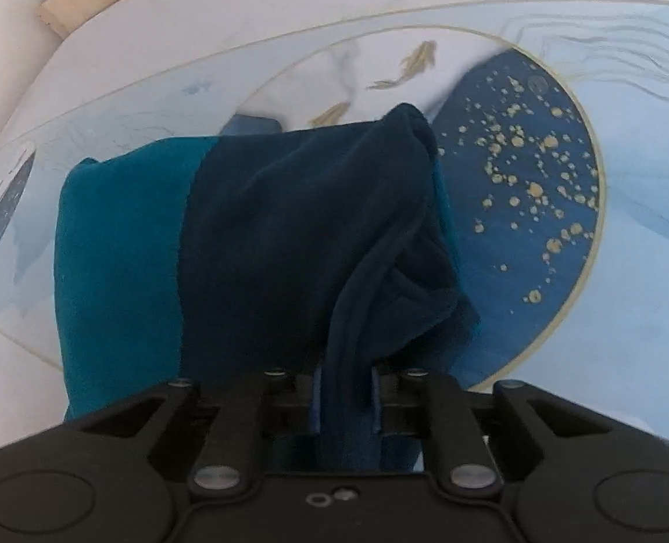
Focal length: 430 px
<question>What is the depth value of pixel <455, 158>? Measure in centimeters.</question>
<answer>about 19.7 cm</answer>
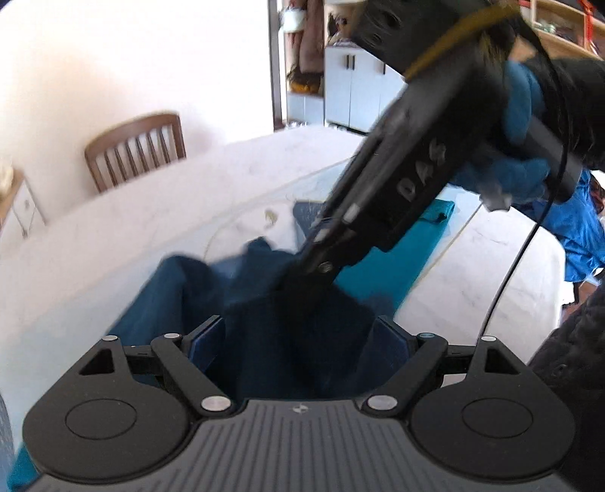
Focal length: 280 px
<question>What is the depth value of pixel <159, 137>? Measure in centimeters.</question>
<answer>about 103.0 cm</answer>
